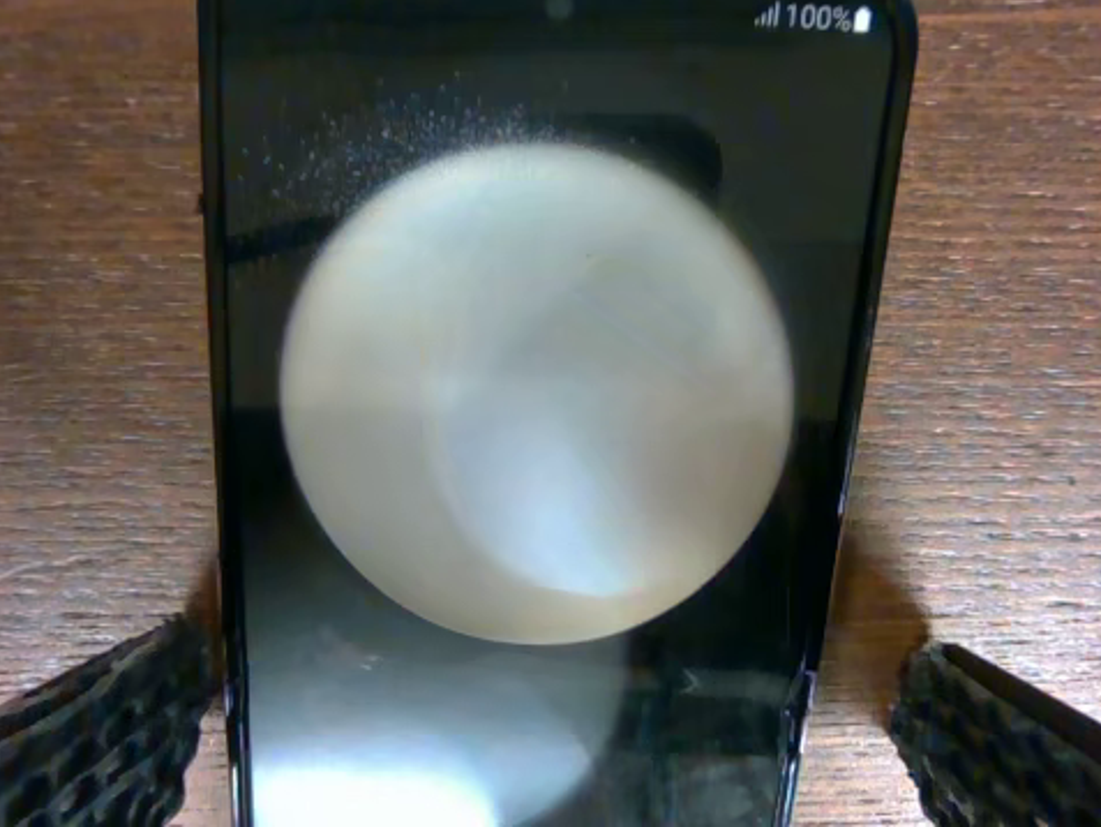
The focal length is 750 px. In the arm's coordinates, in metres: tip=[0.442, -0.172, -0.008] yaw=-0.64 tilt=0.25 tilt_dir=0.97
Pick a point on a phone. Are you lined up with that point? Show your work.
Phone: pixel (416, 719)
Going straight down, the gripper lands at: (561, 677)
Error right in the picture ~ -0.019 m
Error up in the picture ~ -0.007 m
Picture right, in the arm's axes = (cos(yaw), sin(yaw)) = (cos(-0.64), sin(-0.64)) = (0.802, -0.597)
Picture up, in the arm's axes = (-sin(yaw), cos(yaw)) = (0.597, 0.802)
Move = error right * picture right + error up * picture up = -0.019 * (0.802, -0.597) + (-0.007) * (0.597, 0.802) = (-0.019, 0.006) m
Target = tip + move = (0.442, -0.172) + (-0.019, 0.006) = (0.423, -0.166) m
Distance to move = sqrt((-0.019)**2 + 0.006**2) = 0.01992 m
Lined up (within 0.02 m)? 0.01992 < 0.02, so yes
